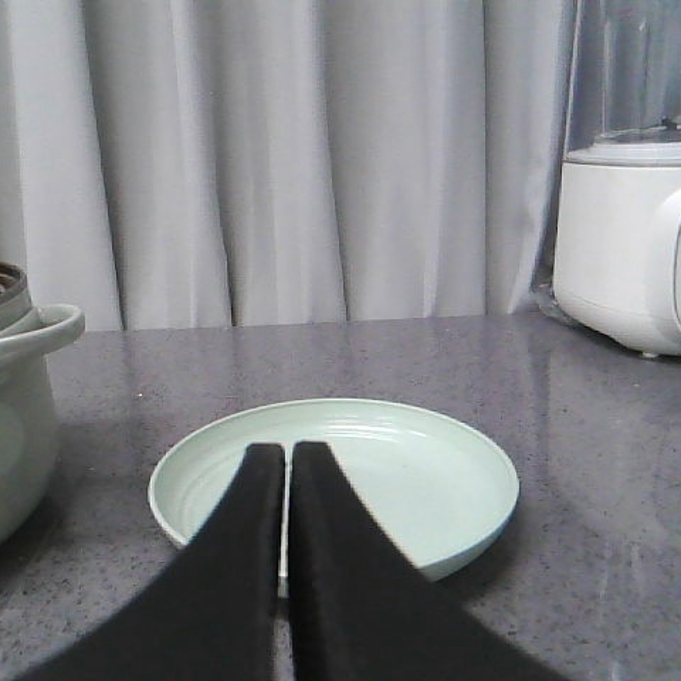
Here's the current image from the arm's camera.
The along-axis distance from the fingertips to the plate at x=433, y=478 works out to 9.6 in.
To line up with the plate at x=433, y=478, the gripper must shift right.
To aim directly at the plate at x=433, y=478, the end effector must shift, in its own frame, down.
